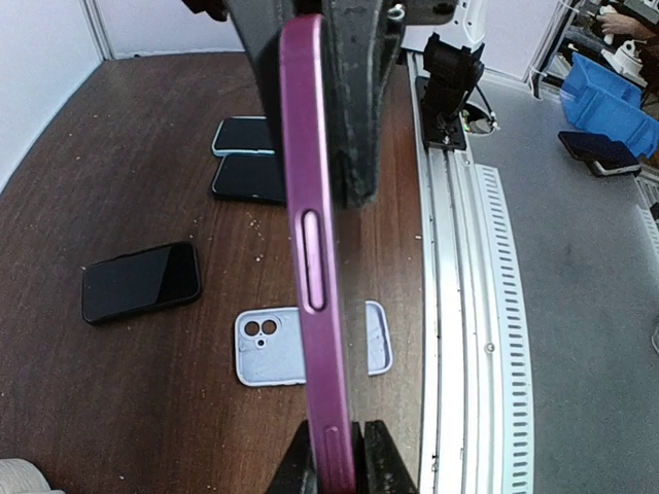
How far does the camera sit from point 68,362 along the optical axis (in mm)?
296

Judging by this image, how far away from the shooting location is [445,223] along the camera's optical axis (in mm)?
421

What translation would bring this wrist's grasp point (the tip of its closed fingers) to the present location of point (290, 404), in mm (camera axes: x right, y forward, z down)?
(-46, 214, 87)

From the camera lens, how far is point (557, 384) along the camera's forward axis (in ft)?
1.070

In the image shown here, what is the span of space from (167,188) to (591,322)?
1.940ft

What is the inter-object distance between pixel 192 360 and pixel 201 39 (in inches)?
27.40

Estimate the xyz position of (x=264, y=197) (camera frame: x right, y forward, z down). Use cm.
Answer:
(-9.0, 40.8, -7.3)

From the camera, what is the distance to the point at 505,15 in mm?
525

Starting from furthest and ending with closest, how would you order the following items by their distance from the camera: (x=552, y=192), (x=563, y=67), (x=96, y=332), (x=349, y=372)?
(x=563, y=67) → (x=552, y=192) → (x=96, y=332) → (x=349, y=372)

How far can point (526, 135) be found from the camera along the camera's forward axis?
0.537m

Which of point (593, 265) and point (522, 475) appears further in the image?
point (593, 265)

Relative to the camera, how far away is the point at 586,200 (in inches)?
18.66

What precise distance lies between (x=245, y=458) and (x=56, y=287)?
0.314 metres

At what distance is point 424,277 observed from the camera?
1.259 ft

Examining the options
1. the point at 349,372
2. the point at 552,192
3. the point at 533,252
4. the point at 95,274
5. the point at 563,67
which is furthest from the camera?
the point at 563,67

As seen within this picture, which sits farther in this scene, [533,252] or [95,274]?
[533,252]

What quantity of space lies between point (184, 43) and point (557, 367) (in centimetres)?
92.7

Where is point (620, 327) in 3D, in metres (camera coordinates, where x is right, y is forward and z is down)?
(0.392, 0.364, 0.097)

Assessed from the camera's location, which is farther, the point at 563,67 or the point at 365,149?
the point at 563,67

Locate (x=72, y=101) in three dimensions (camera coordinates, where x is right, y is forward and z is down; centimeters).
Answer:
(-55.2, 52.3, -32.5)

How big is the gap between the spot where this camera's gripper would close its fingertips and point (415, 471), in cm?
25.1

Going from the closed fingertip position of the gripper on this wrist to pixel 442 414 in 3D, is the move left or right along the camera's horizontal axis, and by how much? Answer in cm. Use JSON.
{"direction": "right", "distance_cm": 10.2}

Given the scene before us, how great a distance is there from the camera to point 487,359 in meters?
0.339

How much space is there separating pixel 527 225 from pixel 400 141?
0.732 ft

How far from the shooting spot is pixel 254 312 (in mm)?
341

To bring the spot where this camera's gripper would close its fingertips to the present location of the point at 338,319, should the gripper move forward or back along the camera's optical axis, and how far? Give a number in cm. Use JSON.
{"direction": "back", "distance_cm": 3.4}

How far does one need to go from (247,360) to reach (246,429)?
0.068 m
